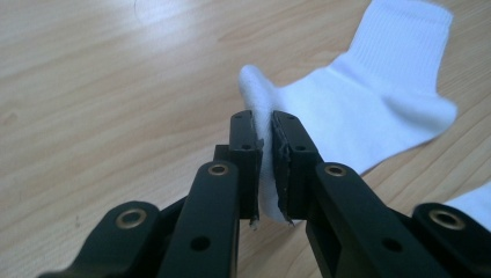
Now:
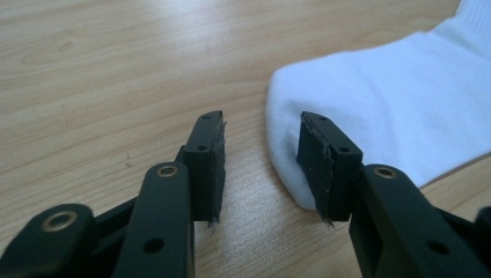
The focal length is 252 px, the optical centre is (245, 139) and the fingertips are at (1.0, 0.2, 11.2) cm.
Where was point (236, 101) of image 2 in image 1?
[165, 154]
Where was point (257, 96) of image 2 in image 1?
[183, 147]
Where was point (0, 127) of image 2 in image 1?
out of view
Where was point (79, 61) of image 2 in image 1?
[25, 133]
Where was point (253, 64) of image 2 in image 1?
[179, 114]
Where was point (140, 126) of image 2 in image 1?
[85, 188]
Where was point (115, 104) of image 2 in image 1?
[61, 171]
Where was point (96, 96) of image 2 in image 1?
[44, 165]
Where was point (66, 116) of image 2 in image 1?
[19, 188]
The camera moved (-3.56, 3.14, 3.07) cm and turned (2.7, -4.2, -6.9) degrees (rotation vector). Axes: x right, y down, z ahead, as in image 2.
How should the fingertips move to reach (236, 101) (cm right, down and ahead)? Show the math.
In image 1: (165, 154)
Lens distortion: small
Corrected for the turn = (165, 154) rotated by (-2.7, 4.2, 6.9) degrees = (183, 157)
Disparity in y = 157 - 101 = 56 px
Pixels from centre = 157 - 139 = 18 px
Depth = (focal length * move down - pixels from centre * move ahead) / disparity = (252 * 3.14 - 18 * 3.07) / 56 = (791.28 - 55.26) / 56 = 736.02 / 56 = 13.1 cm
Right of the camera = (x - centre x) * depth / focal length = (236 - 245) * 13.1 / 252 = -0.5 cm
Down from the camera = (y - centre y) * depth / focal length = (101 - 139) * 13.1 / 252 = -2.0 cm
Offset = (right, down, depth) - fingertips = (-0.5, -2.0, 13.1) - (1.0, 0.2, 11.2) = (-1.5, -2.2, 1.9) cm
Between the fingers? no
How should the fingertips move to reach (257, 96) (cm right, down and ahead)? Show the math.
In image 1: (183, 147)
Lens distortion: small
Corrected for the turn = (183, 147) rotated by (-2.7, 4.2, 6.9) degrees = (201, 152)
Disparity in x = 201 - 257 = -56 px
Pixels from centre = 201 - 245 = -44 px
Depth = (focal length * move right - pixels from centre * move ahead) / disparity = (252 * (-3.56) - (-44) * 3.07) / (-56) = (-897.12 - (-135.08)) / (-56) = -762.04 / (-56) = 13.6 cm
Right of the camera = (x - centre x) * depth / focal length = (257 - 245) * 13.6 / 252 = 0.6 cm
Down from the camera = (y - centre y) * depth / focal length = (96 - 139) * 13.6 / 252 = -2.3 cm
Offset = (right, down, depth) - fingertips = (0.6, -2.3, 13.6) - (1.0, 0.2, 11.2) = (-0.4, -2.5, 2.4) cm
Between the fingers? no
